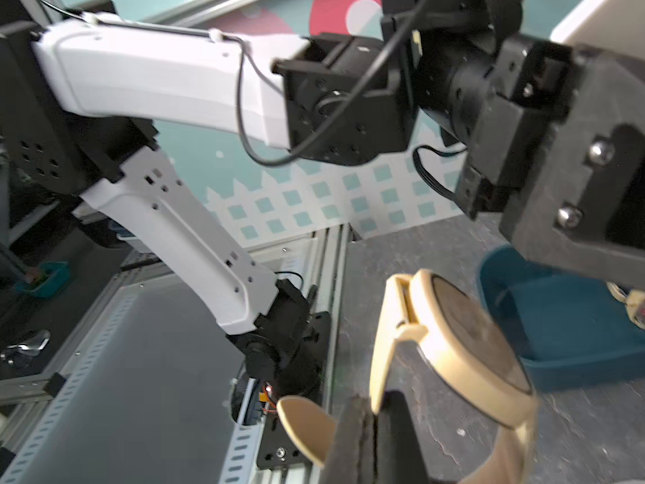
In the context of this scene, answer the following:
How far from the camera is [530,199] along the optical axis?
0.125m

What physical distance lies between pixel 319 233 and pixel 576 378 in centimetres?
50.5

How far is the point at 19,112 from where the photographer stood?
0.304 metres

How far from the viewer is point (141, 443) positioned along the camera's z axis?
1.908 feet

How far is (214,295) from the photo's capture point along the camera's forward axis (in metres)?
0.418

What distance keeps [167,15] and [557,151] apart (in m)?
0.602

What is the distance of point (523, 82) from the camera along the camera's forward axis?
119 mm

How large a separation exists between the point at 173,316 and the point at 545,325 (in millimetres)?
635

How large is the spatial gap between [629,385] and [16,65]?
58.2cm

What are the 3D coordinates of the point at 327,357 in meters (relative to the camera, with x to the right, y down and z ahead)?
(0.012, 0.148, 0.550)

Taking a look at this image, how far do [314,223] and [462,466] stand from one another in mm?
487

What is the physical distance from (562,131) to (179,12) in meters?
0.591

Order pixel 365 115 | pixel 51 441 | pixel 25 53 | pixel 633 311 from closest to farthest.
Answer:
pixel 365 115
pixel 25 53
pixel 633 311
pixel 51 441

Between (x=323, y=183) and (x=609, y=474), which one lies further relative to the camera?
(x=323, y=183)

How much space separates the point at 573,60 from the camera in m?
0.118

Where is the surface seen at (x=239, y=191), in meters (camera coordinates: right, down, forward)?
(-0.153, -0.094, 0.757)

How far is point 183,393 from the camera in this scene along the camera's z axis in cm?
61.5

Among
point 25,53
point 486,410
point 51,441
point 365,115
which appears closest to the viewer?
point 486,410

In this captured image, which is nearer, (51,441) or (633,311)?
(633,311)

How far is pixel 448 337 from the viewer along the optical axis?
0.079m

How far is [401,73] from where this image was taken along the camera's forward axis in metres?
0.200

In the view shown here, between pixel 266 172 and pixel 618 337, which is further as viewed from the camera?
pixel 266 172

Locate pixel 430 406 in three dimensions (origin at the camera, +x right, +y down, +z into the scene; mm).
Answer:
(127, 174, 440)
